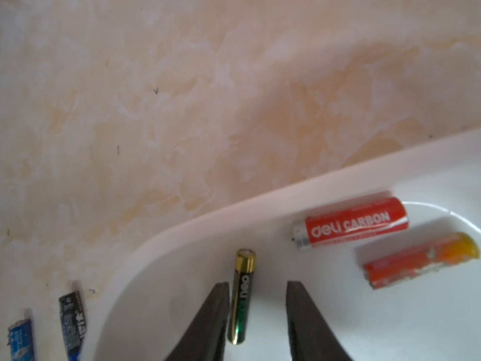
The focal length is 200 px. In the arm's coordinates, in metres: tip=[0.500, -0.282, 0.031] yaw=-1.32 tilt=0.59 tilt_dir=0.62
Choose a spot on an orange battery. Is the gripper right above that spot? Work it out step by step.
Orange battery: pixel (420, 260)
Where the gripper would land: (264, 277)
Gap right in the picture ≈ 0.072 m
Gap up in the picture ≈ 0.016 m
Picture right, in the arm's axes = (cos(yaw), sin(yaw)) = (cos(-1.32), sin(-1.32)) = (0.248, -0.969)
Picture up, in the arm's axes = (-sin(yaw), cos(yaw)) = (0.969, 0.248)
Move = gap right × picture right + gap up × picture up = 0.072 × (0.248, -0.969) + 0.016 × (0.969, 0.248) = (0.033, -0.066) m
Target = tip + move = (0.500, -0.282) + (0.033, -0.066) = (0.533, -0.348) m
Length of the move = √(0.033² + (-0.066)²) = 0.074 m
Lined up (within 0.02 m)? 0.074 ≥ 0.02, so no
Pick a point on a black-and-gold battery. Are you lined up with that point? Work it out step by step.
Black-and-gold battery: pixel (242, 293)
Where the gripper would land: (264, 277)
Gap right in the picture ≈ -0.009 m
Gap up in the picture ≈ -0.005 m
Picture right, in the arm's axes = (cos(yaw), sin(yaw)) = (cos(-1.32), sin(-1.32)) = (0.248, -0.969)
Picture up, in the arm's axes = (-sin(yaw), cos(yaw)) = (0.969, 0.248)
Move = gap right × picture right + gap up × picture up = -0.009 × (0.248, -0.969) + (-0.005) × (0.969, 0.248) = (-0.007, 0.007) m
Target = tip + move = (0.500, -0.282) + (-0.007, 0.007) = (0.493, -0.275) m
Length of the move = √((-0.007)² + 0.007²) = 0.010 m
Lined up (within 0.02 m)? 0.010 < 0.02, so yes
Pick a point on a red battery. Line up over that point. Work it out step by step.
Red battery: pixel (351, 223)
Where the gripper would land: (264, 277)
Gap right in the picture ≈ 0.044 m
Gap up in the picture ≈ 0.030 m
Picture right, in the arm's axes = (cos(yaw), sin(yaw)) = (cos(-1.32), sin(-1.32)) = (0.248, -0.969)
Picture up, in the arm's axes = (-sin(yaw), cos(yaw)) = (0.969, 0.248)
Move = gap right × picture right + gap up × picture up = 0.044 × (0.248, -0.969) + 0.030 × (0.969, 0.248) = (0.040, -0.035) m
Target = tip + move = (0.500, -0.282) + (0.040, -0.035) = (0.540, -0.317) m
Length of the move = √(0.040² + (-0.035)²) = 0.053 m
Lined up to begin with (within 0.02 m)? 0.053 ≥ 0.02, so no
